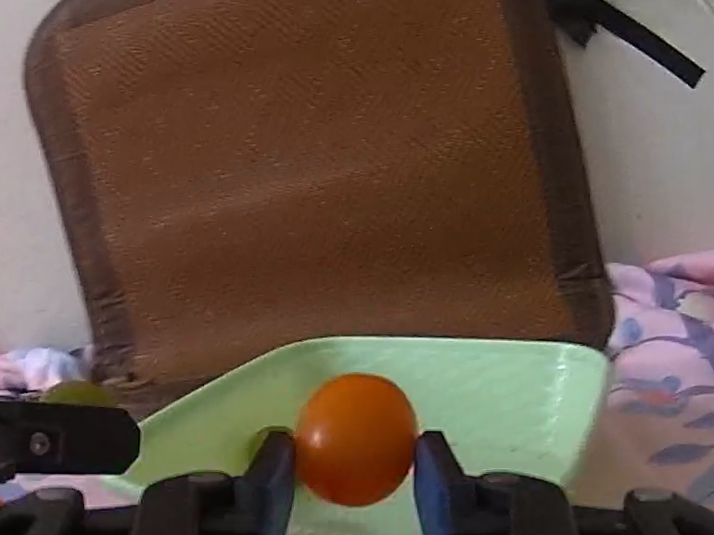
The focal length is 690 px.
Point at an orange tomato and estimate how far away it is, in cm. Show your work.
Pixel: (359, 427)
Endpoints: (356, 374), (356, 506)
Apparent span = 506 − 374 = 132 px
Real span ≈ 2.8 cm
Distance = focal length × real span ÷ apparent span = 690 × 2.8 ÷ 132 = 14.6 cm
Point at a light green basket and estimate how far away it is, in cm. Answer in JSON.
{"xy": [514, 407], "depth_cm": 31.1}
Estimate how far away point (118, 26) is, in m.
0.46
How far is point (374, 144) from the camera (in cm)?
46.3
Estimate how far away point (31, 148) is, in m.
0.50
